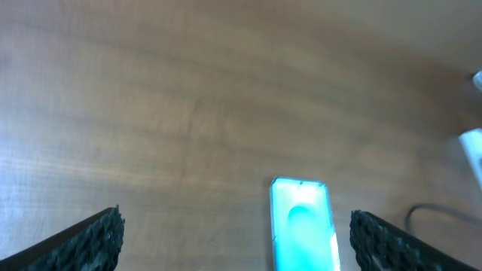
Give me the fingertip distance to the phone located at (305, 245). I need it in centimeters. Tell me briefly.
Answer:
Around 18.3 cm to the phone.
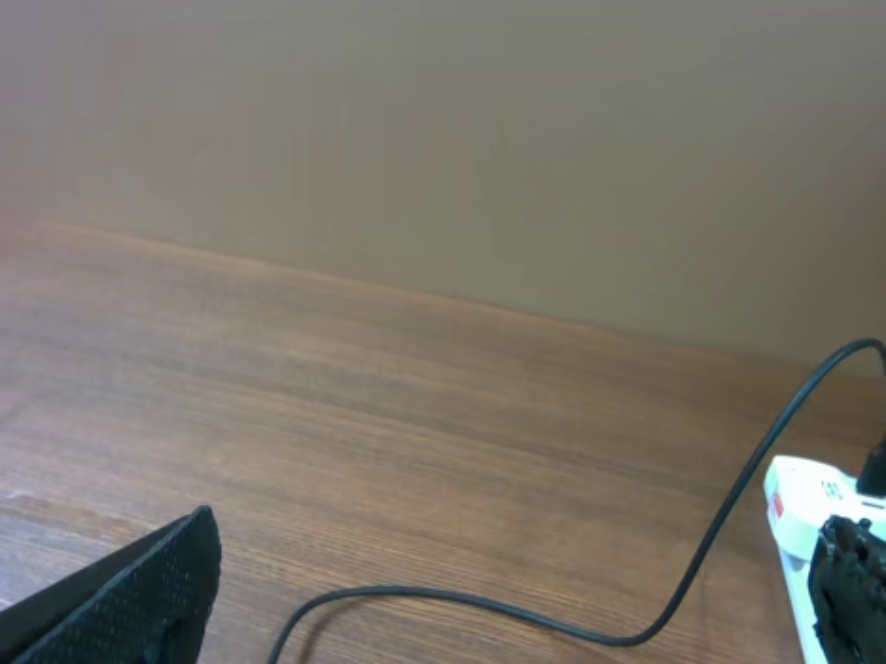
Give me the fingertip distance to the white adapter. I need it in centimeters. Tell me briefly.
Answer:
Around 29.6 cm to the white adapter.
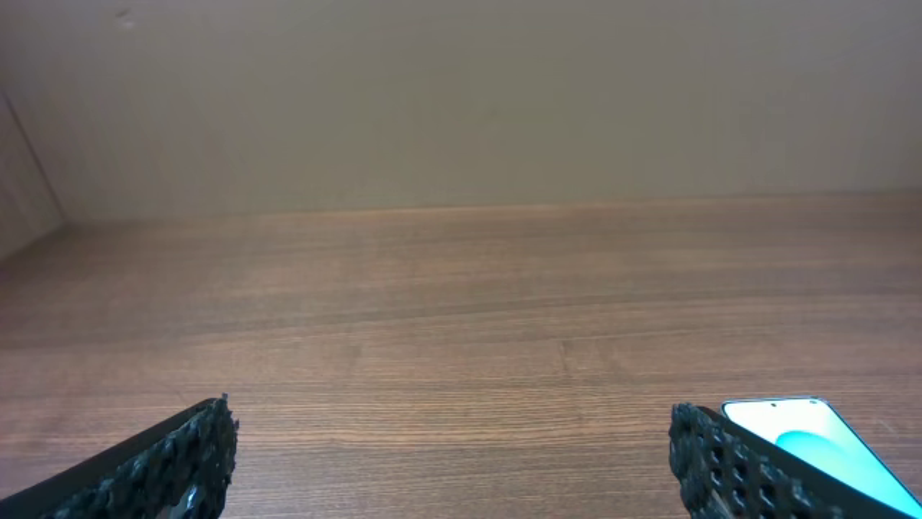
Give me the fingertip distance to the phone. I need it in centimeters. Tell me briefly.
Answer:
Around 29.6 cm to the phone.
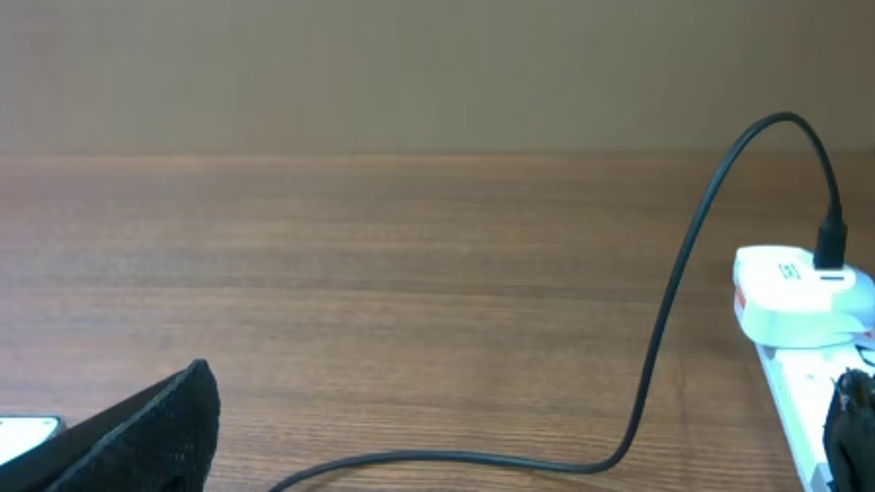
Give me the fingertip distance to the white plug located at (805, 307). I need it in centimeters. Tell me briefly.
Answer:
Around 26.8 cm to the white plug located at (805, 307).
